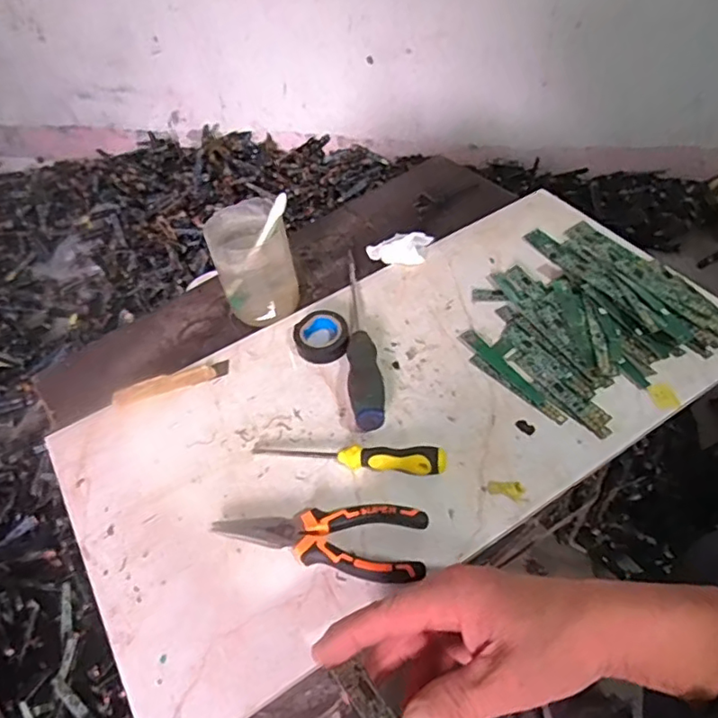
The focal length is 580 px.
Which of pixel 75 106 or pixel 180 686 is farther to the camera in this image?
pixel 75 106

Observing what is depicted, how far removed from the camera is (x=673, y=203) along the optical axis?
1158 millimetres

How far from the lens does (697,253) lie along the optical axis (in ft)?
3.644

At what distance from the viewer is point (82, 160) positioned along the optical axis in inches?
60.24

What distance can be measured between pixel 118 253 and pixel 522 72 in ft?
3.047

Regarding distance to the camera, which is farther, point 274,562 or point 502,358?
point 502,358

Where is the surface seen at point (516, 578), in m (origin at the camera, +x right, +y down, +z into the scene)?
(0.082, 0.115, 0.307)

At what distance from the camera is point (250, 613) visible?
15.96 inches

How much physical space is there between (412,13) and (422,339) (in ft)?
2.879

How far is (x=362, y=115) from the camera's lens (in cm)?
130.2

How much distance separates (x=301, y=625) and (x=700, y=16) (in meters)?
1.200

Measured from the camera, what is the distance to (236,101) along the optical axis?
1.360 m

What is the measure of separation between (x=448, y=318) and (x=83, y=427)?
349 millimetres

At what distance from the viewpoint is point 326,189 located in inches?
53.28

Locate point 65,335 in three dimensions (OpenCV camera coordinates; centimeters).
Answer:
(-58.1, -4.7, 115.6)

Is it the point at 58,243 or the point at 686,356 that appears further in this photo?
the point at 58,243

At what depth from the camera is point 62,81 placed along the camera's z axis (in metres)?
1.395

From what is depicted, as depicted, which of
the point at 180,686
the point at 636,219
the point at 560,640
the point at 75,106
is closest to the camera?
the point at 560,640

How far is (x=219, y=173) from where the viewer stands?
136.7 cm

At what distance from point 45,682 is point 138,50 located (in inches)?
49.26

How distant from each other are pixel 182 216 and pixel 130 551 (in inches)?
40.00

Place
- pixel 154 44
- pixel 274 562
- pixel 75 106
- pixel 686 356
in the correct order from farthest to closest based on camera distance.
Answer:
pixel 75 106 > pixel 154 44 > pixel 686 356 > pixel 274 562

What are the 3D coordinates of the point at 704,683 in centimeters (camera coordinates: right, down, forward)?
(16.6, 15.5, 28.0)
